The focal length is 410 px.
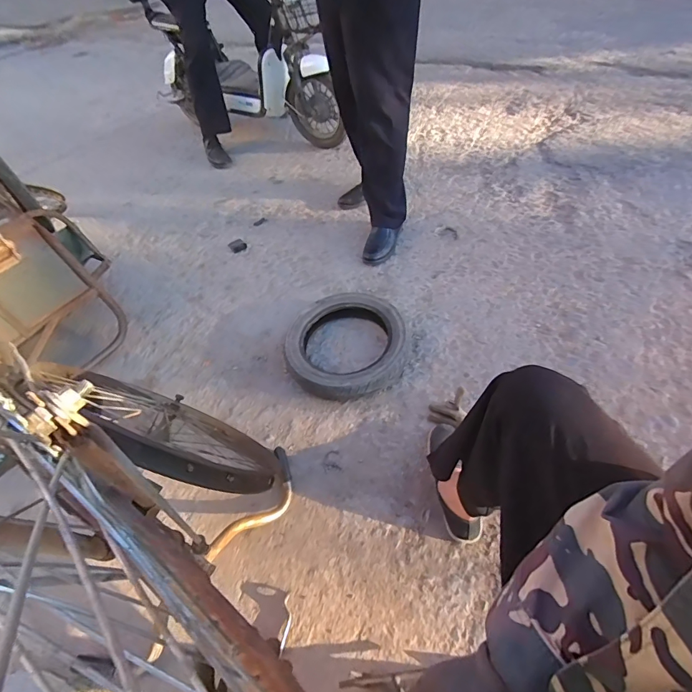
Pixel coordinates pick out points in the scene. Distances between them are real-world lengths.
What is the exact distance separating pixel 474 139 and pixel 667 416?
159.3 centimetres

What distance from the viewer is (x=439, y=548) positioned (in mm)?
862

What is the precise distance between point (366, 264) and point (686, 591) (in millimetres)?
1340

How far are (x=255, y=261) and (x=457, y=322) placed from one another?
79.7 centimetres

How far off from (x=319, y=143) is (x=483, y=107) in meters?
0.98

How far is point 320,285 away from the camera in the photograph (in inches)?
56.62

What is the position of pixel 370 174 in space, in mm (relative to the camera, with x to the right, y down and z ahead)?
(86, -616, 1462)

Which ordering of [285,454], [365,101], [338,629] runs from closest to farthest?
[338,629], [285,454], [365,101]

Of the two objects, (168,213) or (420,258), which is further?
(168,213)

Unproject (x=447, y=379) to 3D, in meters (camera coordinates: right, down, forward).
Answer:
(0.280, 0.094, 1.120)

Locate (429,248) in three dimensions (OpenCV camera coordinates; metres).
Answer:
(0.305, -0.357, 1.486)

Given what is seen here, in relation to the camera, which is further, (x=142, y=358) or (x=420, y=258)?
(x=420, y=258)

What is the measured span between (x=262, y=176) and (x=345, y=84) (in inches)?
31.17

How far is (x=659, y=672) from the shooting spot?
19.4 centimetres

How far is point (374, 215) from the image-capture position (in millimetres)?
1436

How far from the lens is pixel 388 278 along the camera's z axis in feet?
4.65

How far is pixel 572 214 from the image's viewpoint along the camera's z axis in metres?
1.56

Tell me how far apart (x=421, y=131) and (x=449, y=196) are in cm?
62.9

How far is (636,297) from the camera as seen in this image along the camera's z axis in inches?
49.51

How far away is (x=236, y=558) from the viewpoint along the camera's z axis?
919mm

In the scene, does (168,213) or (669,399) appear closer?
(669,399)

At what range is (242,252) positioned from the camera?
5.284 feet

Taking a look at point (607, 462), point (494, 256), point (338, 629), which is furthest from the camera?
point (494, 256)
